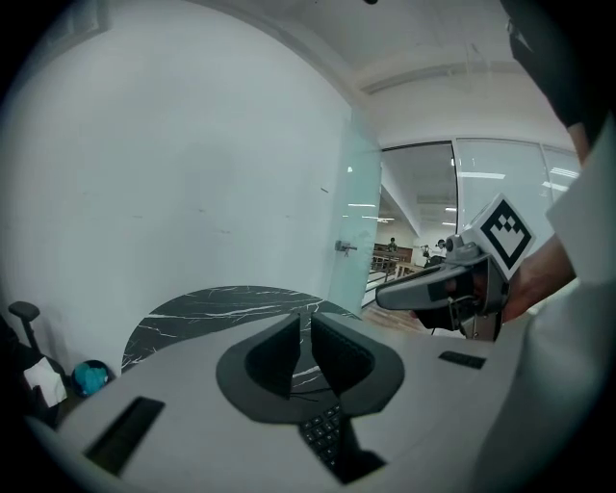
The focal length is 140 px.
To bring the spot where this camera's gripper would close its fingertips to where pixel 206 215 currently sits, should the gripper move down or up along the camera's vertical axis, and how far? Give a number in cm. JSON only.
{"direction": "up", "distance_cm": 18.6}

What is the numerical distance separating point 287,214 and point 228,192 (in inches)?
14.52

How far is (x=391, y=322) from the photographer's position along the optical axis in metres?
2.08

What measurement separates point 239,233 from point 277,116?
76.9 centimetres

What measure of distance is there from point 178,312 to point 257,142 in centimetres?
87.8

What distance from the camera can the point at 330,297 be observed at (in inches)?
50.57

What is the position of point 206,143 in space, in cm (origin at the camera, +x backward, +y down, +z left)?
(-52.2, -47.1, 47.4)

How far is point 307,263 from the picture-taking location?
1056 millimetres

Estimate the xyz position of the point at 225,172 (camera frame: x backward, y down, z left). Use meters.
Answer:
(-0.615, -0.347, 0.398)

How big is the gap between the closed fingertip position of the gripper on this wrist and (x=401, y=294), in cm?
9.0

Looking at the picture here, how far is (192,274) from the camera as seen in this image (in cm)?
56.1

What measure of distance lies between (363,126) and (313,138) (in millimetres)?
980

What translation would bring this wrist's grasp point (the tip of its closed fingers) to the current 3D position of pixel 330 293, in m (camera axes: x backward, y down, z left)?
(-1.166, 0.396, -0.203)

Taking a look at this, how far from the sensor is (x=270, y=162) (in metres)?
0.77

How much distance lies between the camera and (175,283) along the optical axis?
508 mm

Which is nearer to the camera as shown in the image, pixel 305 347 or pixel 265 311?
pixel 305 347

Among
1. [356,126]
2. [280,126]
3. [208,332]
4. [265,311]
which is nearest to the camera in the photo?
[208,332]

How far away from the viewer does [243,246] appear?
0.73 meters

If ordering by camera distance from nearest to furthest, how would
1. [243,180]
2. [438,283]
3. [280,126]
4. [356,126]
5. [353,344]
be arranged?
1. [353,344]
2. [438,283]
3. [243,180]
4. [280,126]
5. [356,126]

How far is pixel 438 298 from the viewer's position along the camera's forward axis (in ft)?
0.34

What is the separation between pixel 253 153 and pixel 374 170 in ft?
4.82

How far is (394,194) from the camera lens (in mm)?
2803

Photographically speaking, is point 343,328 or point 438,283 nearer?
point 343,328

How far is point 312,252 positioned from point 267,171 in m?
0.63

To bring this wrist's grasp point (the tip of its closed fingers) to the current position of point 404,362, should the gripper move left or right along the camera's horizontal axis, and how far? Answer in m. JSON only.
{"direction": "right", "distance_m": 0.031}

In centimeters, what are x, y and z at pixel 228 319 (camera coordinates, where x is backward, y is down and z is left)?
(-43.1, 25.9, 27.0)

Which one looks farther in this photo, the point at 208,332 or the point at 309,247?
the point at 309,247
